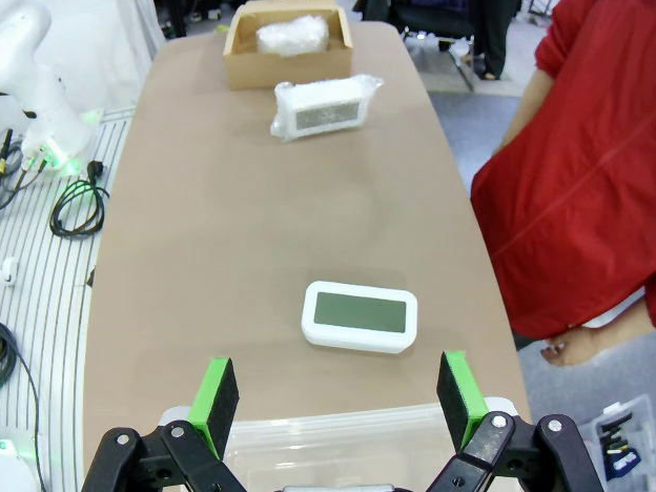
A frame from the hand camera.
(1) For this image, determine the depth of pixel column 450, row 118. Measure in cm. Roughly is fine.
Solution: ~201 cm.
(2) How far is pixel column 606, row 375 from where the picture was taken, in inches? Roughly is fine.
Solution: ~52 in.
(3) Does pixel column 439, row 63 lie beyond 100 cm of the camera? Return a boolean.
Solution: True
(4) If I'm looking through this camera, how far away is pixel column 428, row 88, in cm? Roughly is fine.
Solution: ~214 cm.
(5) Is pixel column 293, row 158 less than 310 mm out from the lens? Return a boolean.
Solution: False
